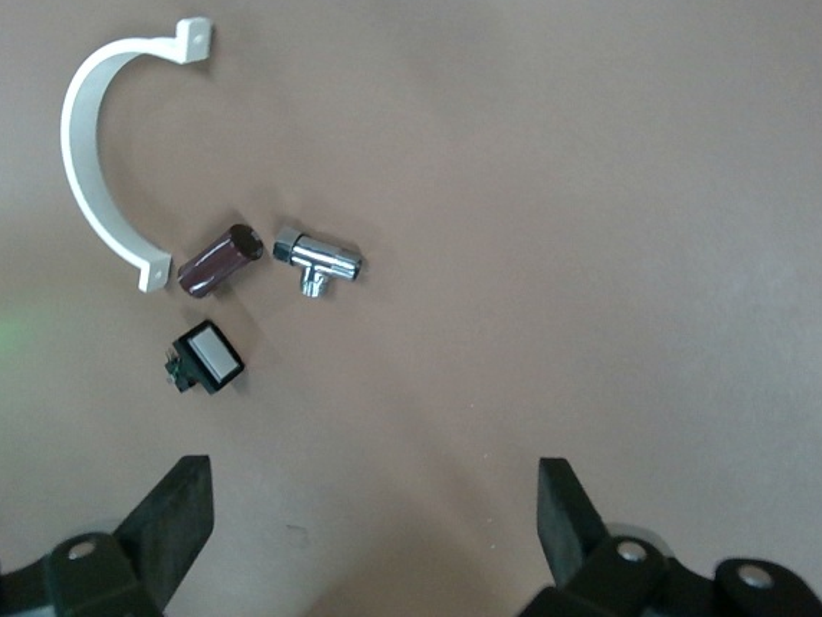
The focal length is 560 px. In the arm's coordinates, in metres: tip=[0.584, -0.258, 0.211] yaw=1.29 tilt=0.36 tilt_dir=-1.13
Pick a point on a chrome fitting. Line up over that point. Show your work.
Chrome fitting: at (316, 262)
Where the gripper would land: (483, 270)
Gap right in the picture: about -0.108 m
Gap up in the picture: about 0.004 m
Picture right, in the arm's axes = (cos(yaw), sin(yaw)) = (cos(1.29), sin(1.29)) = (0.277, 0.961)
Picture up, in the arm's axes = (-sin(yaw), cos(yaw)) = (-0.961, 0.277)
Move = gap right * picture right + gap up * picture up = -0.108 * (0.277, 0.961) + 0.004 * (-0.961, 0.277) = (-0.034, -0.103) m
New position = tip + move = (0.584, -0.258) + (-0.034, -0.103) = (0.550, -0.361) m
Length of the move = sqrt((-0.034)^2 + (-0.103)^2) = 0.108 m
Lined up already (within 0.02 m)? 0.108 >= 0.02, so no
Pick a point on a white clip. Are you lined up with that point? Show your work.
White clip: at (82, 143)
Where the gripper would land: (483, 270)
Gap right in the picture: about -0.293 m
Gap up in the picture: about 0.081 m
Picture right, in the arm's axes = (cos(yaw), sin(yaw)) = (cos(1.29), sin(1.29)) = (0.277, 0.961)
Picture up, in the arm's axes = (-sin(yaw), cos(yaw)) = (-0.961, 0.277)
Move = gap right * picture right + gap up * picture up = -0.293 * (0.277, 0.961) + 0.081 * (-0.961, 0.277) = (-0.159, -0.259) m
New position = tip + move = (0.584, -0.258) + (-0.159, -0.259) = (0.425, -0.517) m
Length of the move = sqrt((-0.159)^2 + (-0.259)^2) = 0.304 m
Lined up (within 0.02 m)? 0.304 >= 0.02, so no
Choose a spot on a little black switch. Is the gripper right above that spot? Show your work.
Little black switch: at (204, 360)
Where the gripper would land: (483, 270)
Gap right in the picture: about -0.205 m
Gap up in the picture: about -0.078 m
Picture right, in the arm's axes = (cos(yaw), sin(yaw)) = (cos(1.29), sin(1.29)) = (0.277, 0.961)
Picture up, in the arm's axes = (-sin(yaw), cos(yaw)) = (-0.961, 0.277)
Move = gap right * picture right + gap up * picture up = -0.205 * (0.277, 0.961) + (-0.078) * (-0.961, 0.277) = (0.018, -0.219) m
New position = tip + move = (0.584, -0.258) + (0.018, -0.219) = (0.602, -0.477) m
Length of the move = sqrt(0.018^2 + (-0.219)^2) = 0.220 m
Lined up (within 0.02 m)? 0.220 >= 0.02, so no
